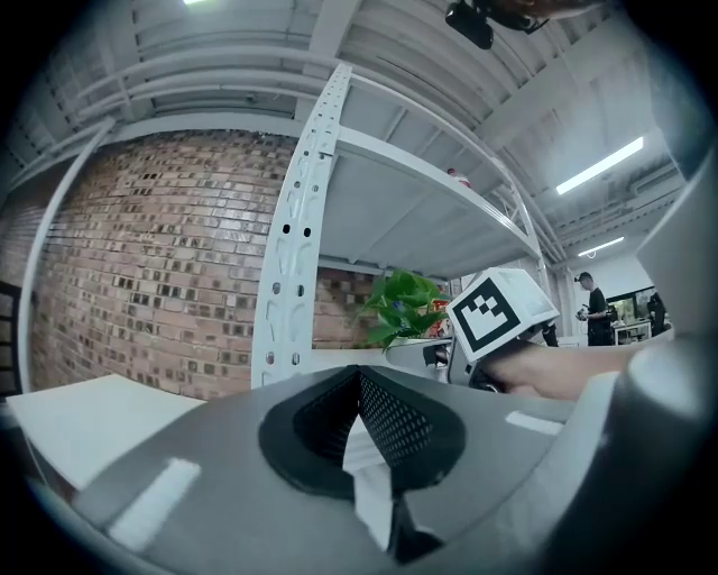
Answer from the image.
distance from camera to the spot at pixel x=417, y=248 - 650 mm.
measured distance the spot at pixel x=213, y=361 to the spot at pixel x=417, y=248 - 964 mm.
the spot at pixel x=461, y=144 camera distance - 501 mm.
